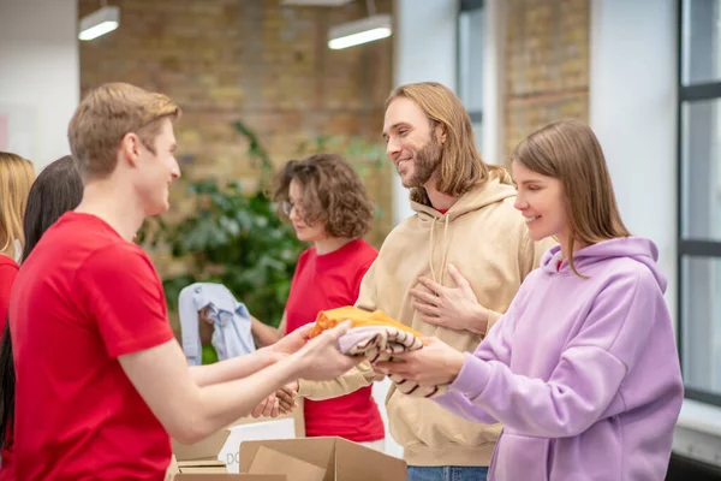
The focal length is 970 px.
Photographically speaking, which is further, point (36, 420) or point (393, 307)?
point (393, 307)

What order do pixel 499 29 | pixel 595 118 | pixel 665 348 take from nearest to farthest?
pixel 665 348
pixel 595 118
pixel 499 29

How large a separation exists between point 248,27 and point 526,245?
5558 mm

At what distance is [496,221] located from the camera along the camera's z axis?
7.91ft

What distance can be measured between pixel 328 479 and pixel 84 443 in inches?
27.1

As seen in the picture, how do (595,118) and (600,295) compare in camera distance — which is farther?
(595,118)

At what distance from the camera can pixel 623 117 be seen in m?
5.05

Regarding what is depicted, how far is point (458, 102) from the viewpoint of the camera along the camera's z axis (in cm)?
256

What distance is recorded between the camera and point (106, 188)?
1.65 meters

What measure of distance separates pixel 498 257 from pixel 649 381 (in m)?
0.64

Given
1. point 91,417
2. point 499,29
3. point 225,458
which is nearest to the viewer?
point 91,417

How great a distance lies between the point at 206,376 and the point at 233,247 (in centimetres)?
489

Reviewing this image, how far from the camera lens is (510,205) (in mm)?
2453

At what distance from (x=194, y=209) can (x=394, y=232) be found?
15.9 ft

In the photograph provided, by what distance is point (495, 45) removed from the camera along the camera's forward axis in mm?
6328

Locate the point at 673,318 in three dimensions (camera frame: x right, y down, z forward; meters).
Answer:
(1.68, 0.42, 5.18)

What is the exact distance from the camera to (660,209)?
16.9ft

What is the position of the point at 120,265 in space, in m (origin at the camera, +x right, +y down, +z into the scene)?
(-0.38, 0.04, 1.54)

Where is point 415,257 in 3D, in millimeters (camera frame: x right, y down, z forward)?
(143, 45, 2520)

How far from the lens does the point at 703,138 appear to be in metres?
5.09

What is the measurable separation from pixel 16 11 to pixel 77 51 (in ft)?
1.41

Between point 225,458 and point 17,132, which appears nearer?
point 225,458

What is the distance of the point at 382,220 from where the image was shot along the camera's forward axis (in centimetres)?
755
